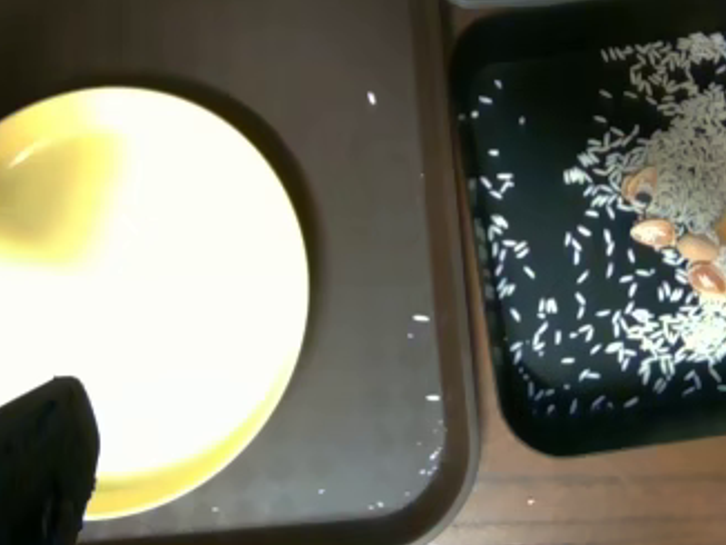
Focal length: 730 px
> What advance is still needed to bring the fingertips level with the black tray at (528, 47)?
The black tray at (528, 47) is 26.7 centimeters ahead.
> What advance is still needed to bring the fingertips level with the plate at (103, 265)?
The plate at (103, 265) is 21.3 centimeters ahead.
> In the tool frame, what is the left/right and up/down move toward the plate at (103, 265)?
Go 15.6 centimeters to the left and 10.6 centimeters down.
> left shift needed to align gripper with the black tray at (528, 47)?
no
